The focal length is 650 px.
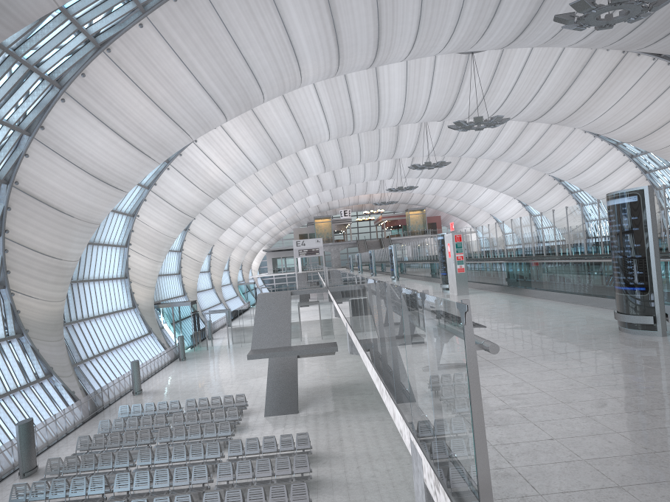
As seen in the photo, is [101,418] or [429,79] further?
[429,79]

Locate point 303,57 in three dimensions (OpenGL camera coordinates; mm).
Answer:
(-1440, 8931, -30156)

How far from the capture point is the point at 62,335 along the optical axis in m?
32.4

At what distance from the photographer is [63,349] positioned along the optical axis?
106ft

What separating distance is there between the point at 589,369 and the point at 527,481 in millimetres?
3220

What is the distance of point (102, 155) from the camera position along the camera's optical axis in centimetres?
2886

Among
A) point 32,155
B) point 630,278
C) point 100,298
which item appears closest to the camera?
point 630,278

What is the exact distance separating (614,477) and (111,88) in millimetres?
26619

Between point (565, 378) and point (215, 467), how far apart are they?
1714 cm

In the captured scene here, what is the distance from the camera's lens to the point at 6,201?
27149 mm

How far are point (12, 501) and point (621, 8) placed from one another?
24772mm

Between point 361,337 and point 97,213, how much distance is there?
25.2 metres

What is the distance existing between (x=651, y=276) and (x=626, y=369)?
7.57 ft

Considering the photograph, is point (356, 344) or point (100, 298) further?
point (100, 298)

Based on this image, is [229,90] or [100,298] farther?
[100,298]

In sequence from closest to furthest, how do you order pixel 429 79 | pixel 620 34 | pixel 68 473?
1. pixel 68 473
2. pixel 620 34
3. pixel 429 79

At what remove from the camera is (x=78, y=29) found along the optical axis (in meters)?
22.9

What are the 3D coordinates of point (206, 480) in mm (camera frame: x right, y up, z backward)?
(-3587, -6418, -18280)

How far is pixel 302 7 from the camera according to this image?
2708cm

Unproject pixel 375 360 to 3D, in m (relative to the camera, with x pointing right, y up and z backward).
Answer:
(0.46, -1.25, -7.45)

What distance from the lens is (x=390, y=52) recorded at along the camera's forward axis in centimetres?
3264

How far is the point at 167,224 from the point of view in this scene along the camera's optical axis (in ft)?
158

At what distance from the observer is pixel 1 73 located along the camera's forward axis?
21762mm
